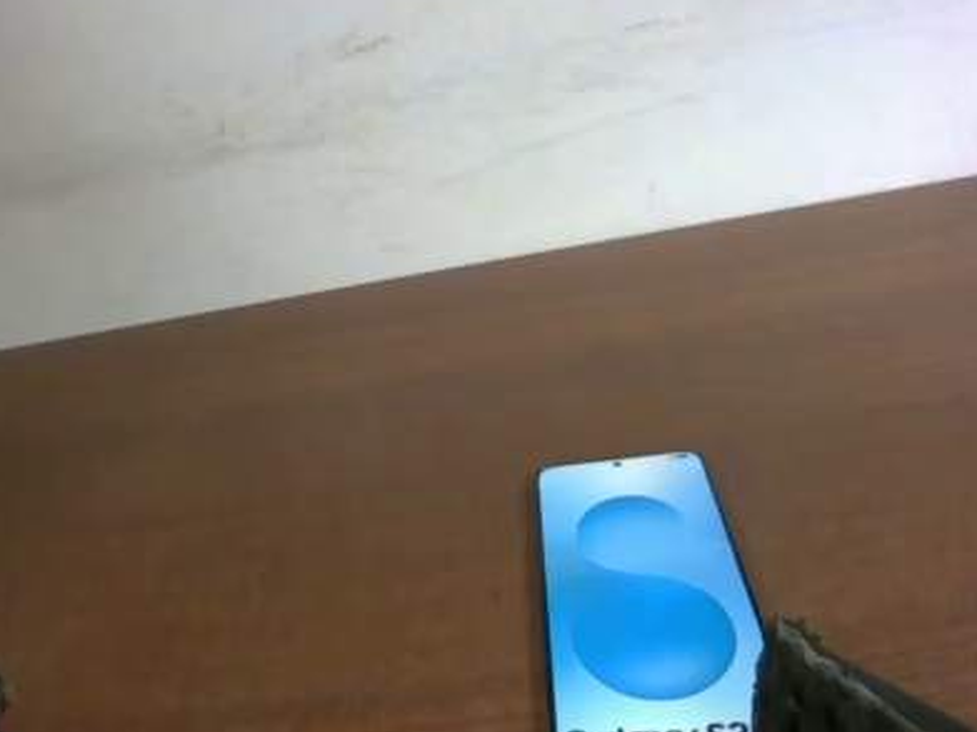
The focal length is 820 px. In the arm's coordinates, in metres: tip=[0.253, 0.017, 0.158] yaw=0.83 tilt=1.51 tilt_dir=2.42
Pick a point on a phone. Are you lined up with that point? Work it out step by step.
Phone: at (653, 623)
Where the gripper would land, going straight down: below the image
Gap right in the image ~ 0.062 m
Gap up in the image ~ 0.144 m
Image right, in the arm's axes = (cos(yaw), sin(yaw)) = (cos(0.83), sin(0.83)) = (0.675, 0.738)
Image up, in the arm's axes = (-sin(yaw), cos(yaw)) = (-0.738, 0.675)
Move = gap right * image right + gap up * image up = 0.062 * (0.675, 0.738) + 0.144 * (-0.738, 0.675) = (-0.064, 0.143) m
Target = tip + move = (0.253, 0.017) + (-0.064, 0.143) = (0.189, 0.160) m
Length of the move = sqrt((-0.064)**2 + 0.143**2) = 0.157 m
Lined up (within 0.02 m)? 0.157 >= 0.02, so no
